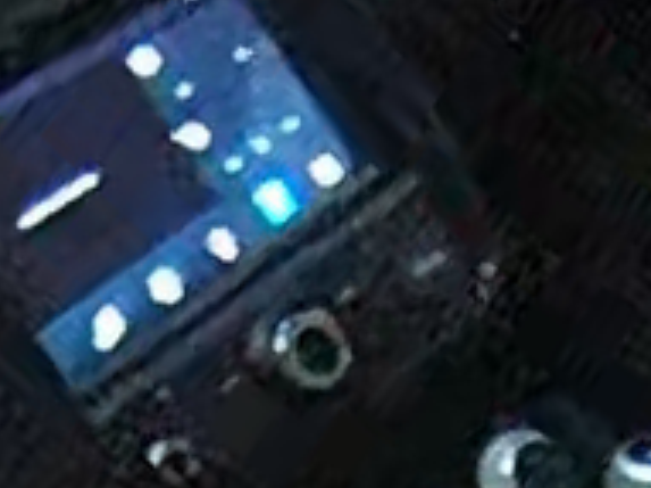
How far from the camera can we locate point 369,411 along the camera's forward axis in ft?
2.409

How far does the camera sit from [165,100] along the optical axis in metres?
0.723

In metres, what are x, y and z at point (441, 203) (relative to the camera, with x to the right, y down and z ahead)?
(0.044, -0.015, 0.737)

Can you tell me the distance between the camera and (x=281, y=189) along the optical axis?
741 mm

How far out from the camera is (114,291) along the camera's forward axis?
2.278ft

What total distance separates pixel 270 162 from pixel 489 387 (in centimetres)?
11.9

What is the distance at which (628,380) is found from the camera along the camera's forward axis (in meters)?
0.733

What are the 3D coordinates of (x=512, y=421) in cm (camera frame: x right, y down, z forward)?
(7.1, 6.7, 73.9)

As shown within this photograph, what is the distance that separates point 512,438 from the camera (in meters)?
0.738

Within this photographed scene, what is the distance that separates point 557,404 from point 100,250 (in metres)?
0.182

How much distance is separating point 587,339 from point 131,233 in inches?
6.87

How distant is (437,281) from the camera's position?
0.746 meters

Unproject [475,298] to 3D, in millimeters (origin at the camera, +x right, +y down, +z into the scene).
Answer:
(57, 21, 743)

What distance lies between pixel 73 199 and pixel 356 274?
0.382ft

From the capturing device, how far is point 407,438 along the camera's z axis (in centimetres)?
73.4

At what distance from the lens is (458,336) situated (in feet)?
2.442

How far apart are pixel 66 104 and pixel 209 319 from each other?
0.092 meters
